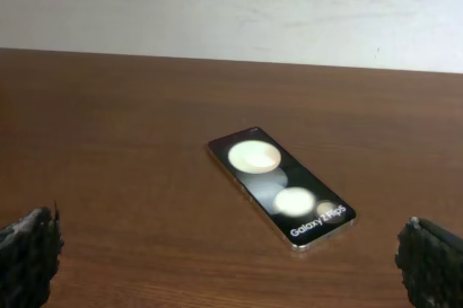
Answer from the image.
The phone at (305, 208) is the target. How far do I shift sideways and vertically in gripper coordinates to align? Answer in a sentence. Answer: The in-plane displacement from the gripper axis to the phone at (305, 208) amounts to 63 millimeters to the right and 160 millimeters down.
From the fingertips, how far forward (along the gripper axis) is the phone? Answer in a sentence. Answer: The phone lies ahead of the gripper tips, along the gripper axis, by 190 millimeters.
